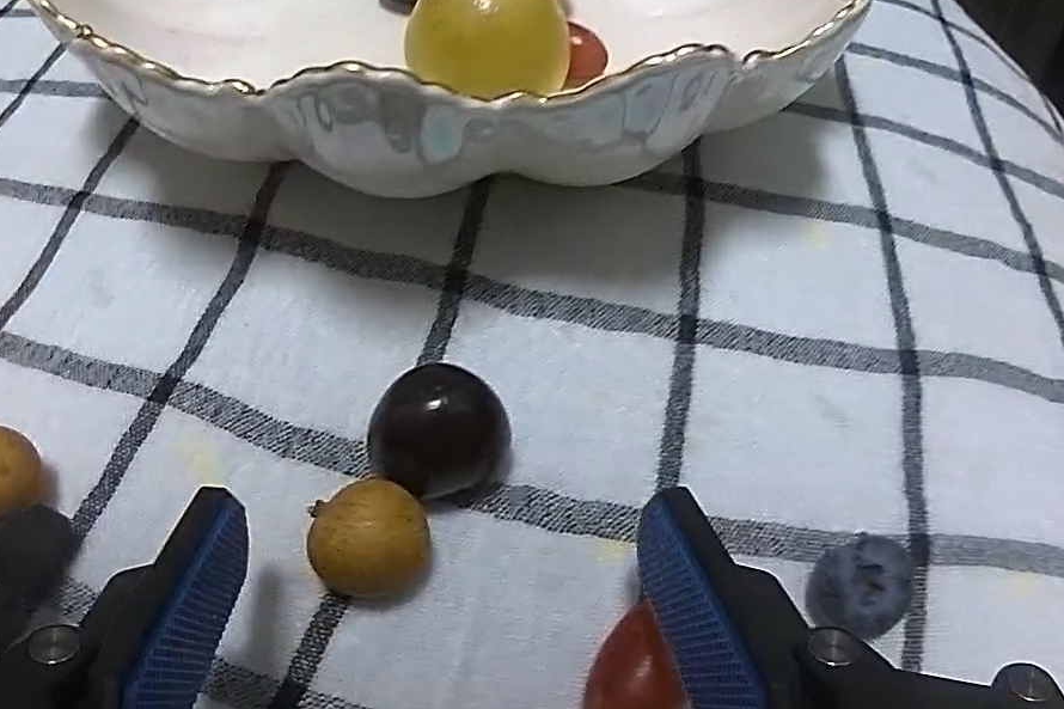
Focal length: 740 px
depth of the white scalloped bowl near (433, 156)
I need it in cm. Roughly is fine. About 15 centimeters.
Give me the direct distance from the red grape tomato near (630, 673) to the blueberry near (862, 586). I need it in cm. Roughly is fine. About 5 centimeters.
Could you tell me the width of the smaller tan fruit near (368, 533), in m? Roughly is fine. Around 0.02 meters, I'd say.
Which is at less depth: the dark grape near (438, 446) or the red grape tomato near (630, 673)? The closer one is the red grape tomato.
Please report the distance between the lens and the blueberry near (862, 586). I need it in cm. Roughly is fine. Maybe 12 centimeters.
